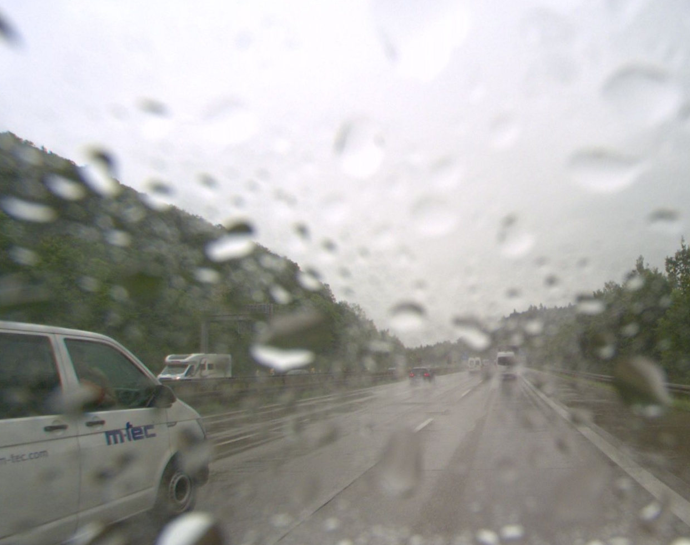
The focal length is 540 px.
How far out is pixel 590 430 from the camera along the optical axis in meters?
10.6

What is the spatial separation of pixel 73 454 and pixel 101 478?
28cm

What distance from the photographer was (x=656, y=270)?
127ft

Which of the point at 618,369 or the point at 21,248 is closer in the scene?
the point at 618,369

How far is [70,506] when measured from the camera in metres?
4.45

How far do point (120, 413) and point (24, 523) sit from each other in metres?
0.94

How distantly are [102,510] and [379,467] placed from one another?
4126 mm

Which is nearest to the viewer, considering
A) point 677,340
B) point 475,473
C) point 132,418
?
point 132,418

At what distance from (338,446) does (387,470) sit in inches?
111

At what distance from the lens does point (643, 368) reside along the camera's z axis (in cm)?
3241

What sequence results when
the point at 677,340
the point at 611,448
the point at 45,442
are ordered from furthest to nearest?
the point at 677,340 → the point at 611,448 → the point at 45,442

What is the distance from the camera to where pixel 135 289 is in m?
65.5

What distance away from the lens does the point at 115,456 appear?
4947 mm

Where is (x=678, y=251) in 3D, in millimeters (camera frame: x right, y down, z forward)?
(23110, -1823, 33691)

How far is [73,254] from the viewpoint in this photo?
5794 cm

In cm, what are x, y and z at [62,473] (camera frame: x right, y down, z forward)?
(-197, 148, 445)

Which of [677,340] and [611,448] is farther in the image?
[677,340]

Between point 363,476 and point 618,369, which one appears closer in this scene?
point 363,476

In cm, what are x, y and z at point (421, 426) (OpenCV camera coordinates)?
(191, 376, 1303)

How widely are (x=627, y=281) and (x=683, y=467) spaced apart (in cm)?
3974

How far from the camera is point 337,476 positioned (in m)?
7.42

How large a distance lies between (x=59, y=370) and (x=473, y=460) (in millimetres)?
5637

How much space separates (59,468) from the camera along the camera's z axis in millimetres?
4396
